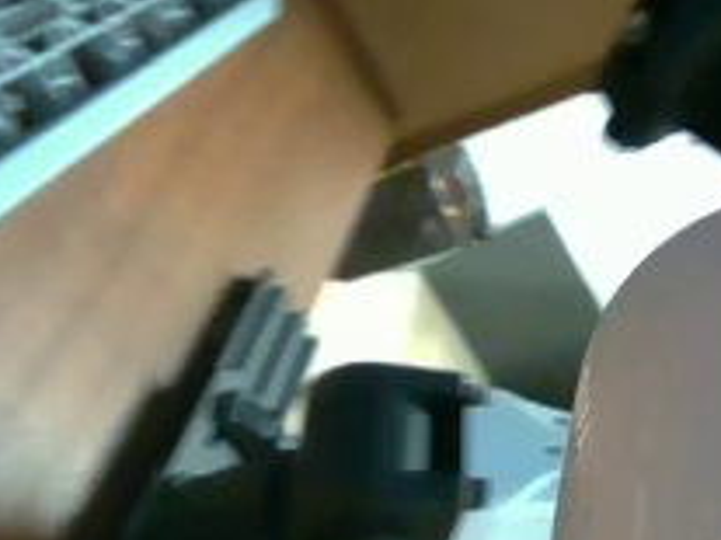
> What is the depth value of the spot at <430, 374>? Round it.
48 centimetres
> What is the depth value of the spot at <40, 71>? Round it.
58 centimetres
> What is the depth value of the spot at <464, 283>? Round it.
269 centimetres
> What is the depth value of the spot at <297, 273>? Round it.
75 centimetres
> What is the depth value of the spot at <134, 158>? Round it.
65 centimetres
